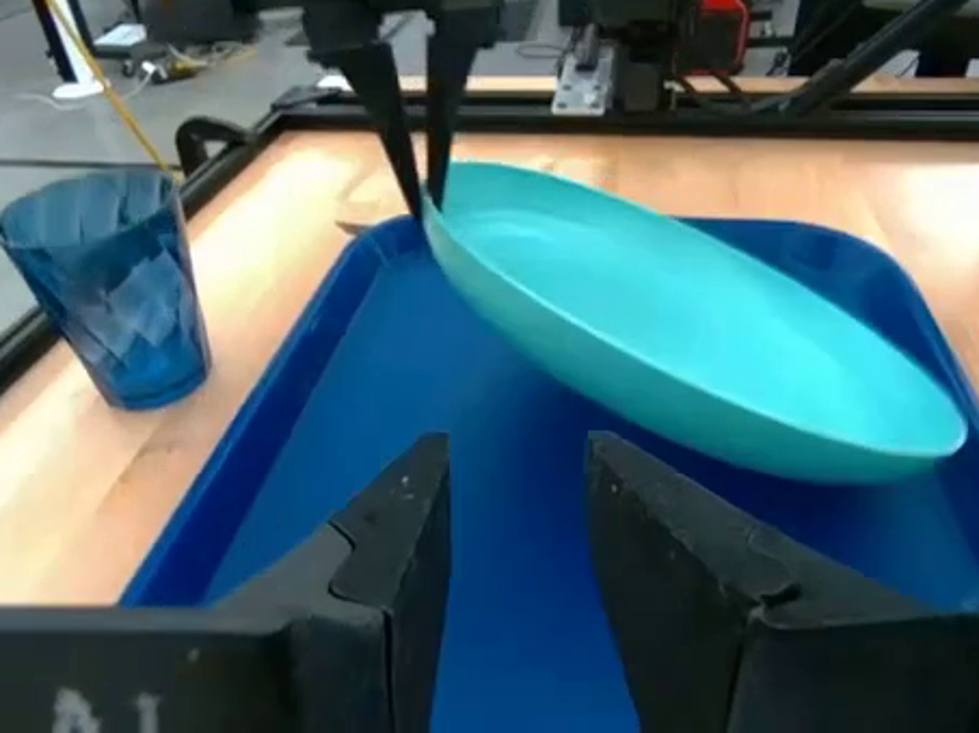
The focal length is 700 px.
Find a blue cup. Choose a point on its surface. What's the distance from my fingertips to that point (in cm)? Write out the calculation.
Where the fingertips would meet: at (520, 473), depth ≈ 11.0 cm
Blue cup: at (113, 290), depth ≈ 34.8 cm
Ahead = object depth − fingertip depth = 34.8 − 11.0 = 23.8 cm
Right of the fingertips ≈ -18.1 cm
Down from the fingertips ≈ -4.9 cm
Distance = √(ahead² + right² + down²) = √(23.8² + (-18.1)² + (-4.9)²) = 30.3 cm
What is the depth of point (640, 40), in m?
0.641
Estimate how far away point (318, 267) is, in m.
0.512
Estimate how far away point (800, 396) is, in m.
0.312
